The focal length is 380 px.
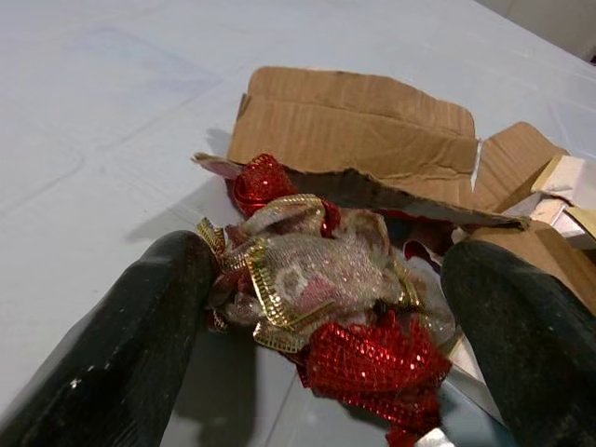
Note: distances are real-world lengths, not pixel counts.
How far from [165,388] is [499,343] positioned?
0.067 meters

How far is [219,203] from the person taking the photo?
144mm

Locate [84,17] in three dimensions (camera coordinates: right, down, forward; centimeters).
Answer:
(-14.2, -13.6, 24.5)

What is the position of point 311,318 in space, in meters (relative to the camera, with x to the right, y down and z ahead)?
(0.002, 0.021, 0.086)

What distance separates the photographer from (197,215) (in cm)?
13.7

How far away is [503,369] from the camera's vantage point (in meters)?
0.077

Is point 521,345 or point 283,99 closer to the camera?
point 521,345

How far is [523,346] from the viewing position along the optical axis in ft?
0.227

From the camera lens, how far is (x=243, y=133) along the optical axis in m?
0.160

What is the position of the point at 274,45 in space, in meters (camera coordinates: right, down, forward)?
(-0.020, -0.130, 0.273)

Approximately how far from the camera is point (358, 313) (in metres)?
0.088

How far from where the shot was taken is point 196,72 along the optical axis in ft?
0.717

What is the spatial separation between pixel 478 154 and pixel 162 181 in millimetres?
140

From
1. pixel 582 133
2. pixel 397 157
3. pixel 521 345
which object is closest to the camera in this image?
pixel 521 345

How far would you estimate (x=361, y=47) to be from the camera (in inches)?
12.12

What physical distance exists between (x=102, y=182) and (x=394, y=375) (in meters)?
0.122

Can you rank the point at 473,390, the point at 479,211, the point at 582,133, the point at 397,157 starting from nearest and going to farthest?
the point at 473,390 < the point at 479,211 < the point at 397,157 < the point at 582,133

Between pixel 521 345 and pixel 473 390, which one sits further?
pixel 473 390

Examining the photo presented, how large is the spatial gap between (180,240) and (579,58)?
529mm

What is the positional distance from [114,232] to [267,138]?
68 mm

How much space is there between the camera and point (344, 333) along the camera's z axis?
0.276 feet

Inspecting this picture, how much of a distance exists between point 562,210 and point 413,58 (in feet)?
0.759
